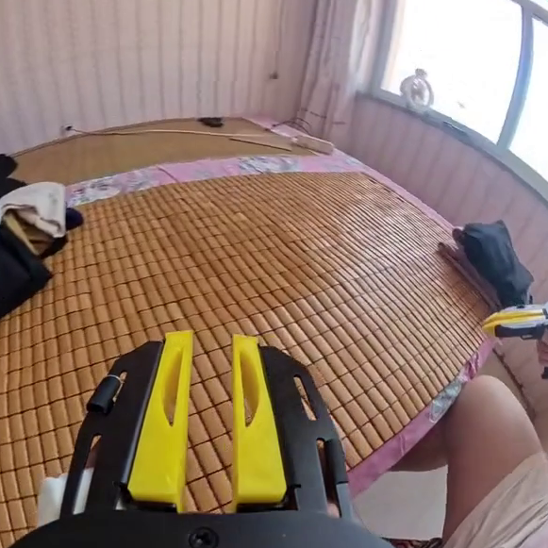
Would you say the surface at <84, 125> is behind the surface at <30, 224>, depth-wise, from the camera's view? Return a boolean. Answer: True
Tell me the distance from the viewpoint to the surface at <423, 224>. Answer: About 44.0 inches
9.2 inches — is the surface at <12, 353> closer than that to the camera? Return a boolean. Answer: False
